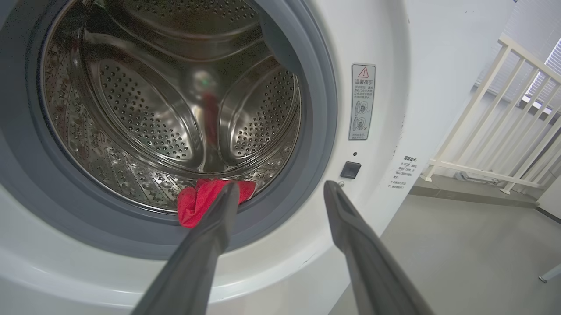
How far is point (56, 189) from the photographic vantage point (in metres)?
0.22

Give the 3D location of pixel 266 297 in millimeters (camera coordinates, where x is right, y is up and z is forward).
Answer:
(-27, -204, 337)

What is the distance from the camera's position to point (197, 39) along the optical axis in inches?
17.66

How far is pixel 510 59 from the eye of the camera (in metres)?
1.27

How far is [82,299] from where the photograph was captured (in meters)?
0.25

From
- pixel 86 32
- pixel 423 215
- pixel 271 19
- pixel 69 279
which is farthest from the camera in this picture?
pixel 423 215

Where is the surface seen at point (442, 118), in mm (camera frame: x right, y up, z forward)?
(184, 59, 244)

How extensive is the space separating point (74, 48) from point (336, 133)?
0.55 meters

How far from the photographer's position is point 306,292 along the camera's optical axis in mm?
361

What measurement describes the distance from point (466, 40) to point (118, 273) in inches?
18.96

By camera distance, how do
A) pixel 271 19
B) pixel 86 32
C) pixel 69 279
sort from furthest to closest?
pixel 86 32 > pixel 69 279 > pixel 271 19

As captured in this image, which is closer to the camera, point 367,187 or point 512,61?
point 367,187

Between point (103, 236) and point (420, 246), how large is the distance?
3.872 feet

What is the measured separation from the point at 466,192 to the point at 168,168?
206.0 centimetres

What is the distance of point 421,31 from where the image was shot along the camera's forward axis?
0.618 ft

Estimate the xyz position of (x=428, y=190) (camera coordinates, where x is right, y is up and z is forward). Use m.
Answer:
(1.053, -0.150, 1.545)

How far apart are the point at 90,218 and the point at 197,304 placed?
0.867 feet

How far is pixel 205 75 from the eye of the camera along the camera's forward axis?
50.4cm

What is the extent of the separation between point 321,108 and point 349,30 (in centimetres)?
7.4

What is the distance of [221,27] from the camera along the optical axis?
0.45m

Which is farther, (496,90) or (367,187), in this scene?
(496,90)

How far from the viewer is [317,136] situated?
23.5 centimetres
